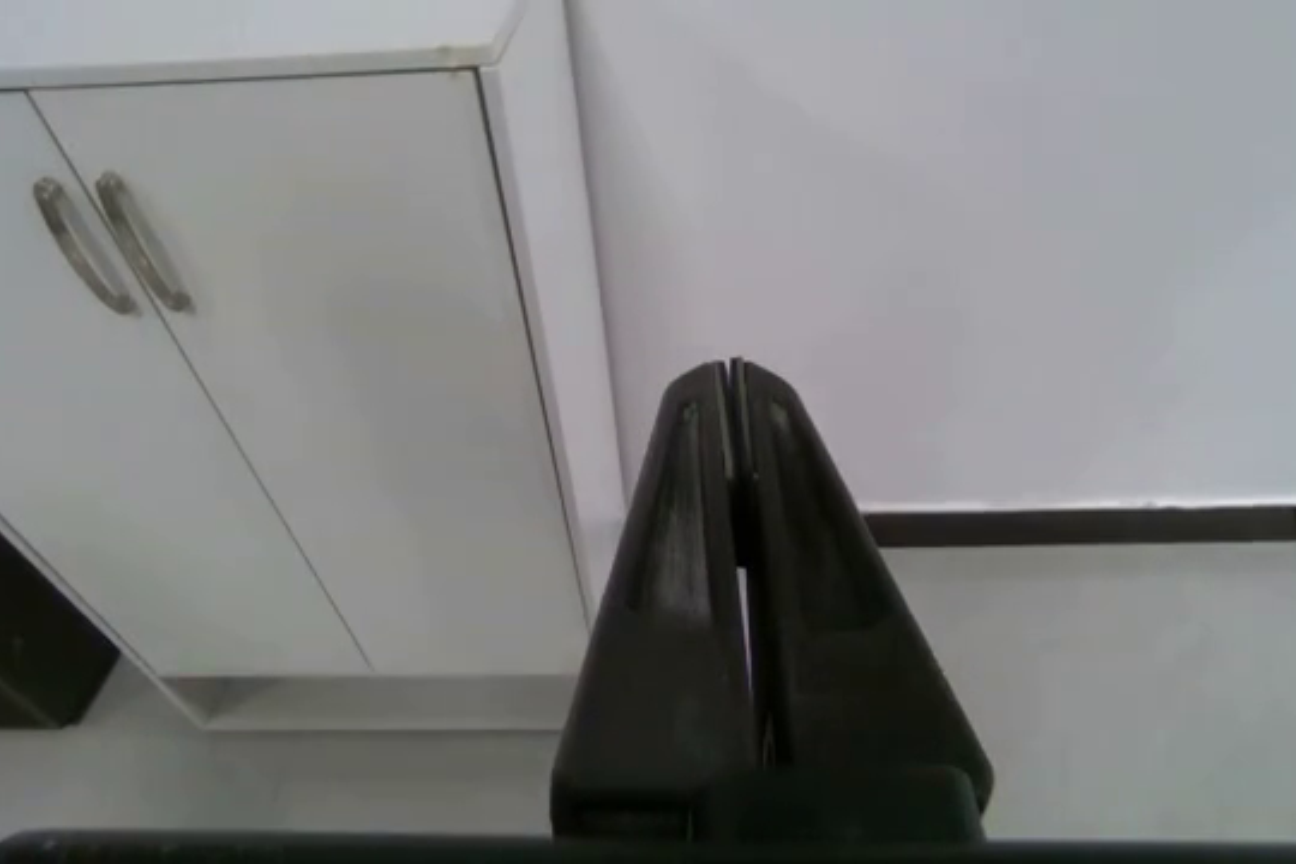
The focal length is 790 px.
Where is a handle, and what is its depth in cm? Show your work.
Position in the image: (114, 193)
Endpoints: (100, 177), (176, 311)
Size in pixels = √((176 - 100)² + (311 - 177)²) = 154 px
Actual size ≈ 10.6 cm
Depth = focal length · actual size / size in pixels = 790 · 10.6 / 154 = 54.4 cm
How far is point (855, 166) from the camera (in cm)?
86.2
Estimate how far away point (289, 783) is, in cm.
100.8
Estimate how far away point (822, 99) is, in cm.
80.8
